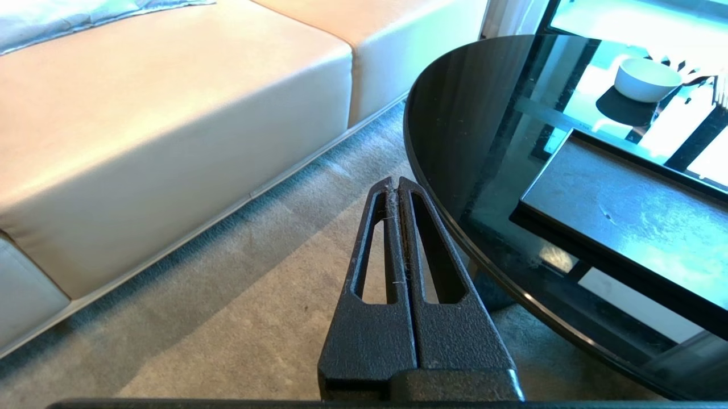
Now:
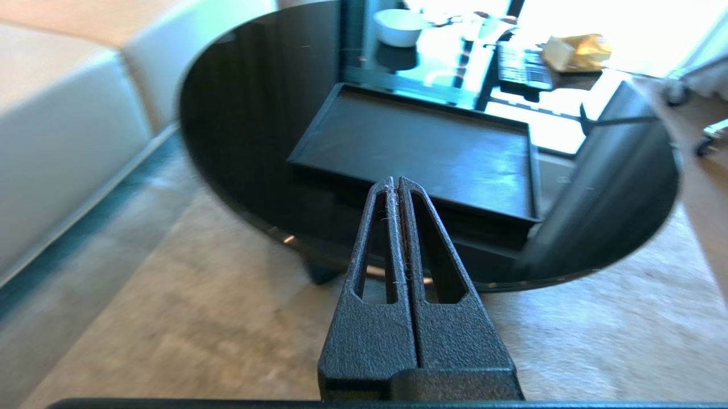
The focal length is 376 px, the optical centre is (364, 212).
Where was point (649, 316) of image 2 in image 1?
hidden
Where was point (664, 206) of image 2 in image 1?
out of view
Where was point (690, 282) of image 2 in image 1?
out of view
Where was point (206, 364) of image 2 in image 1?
out of view
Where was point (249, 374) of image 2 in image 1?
out of view
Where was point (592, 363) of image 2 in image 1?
out of view
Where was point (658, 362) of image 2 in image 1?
out of view
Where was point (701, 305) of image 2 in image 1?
out of view
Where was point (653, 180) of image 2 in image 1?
out of view
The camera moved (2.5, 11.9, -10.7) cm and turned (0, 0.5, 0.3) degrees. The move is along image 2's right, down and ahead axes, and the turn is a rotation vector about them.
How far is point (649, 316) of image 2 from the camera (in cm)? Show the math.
Same point in image 1: hidden, so can't triangulate
Estimated depth ~ 91.9 cm
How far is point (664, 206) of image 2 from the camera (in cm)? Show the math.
Same point in image 1: out of view, so can't triangulate
Estimated depth ~ 54.5 cm
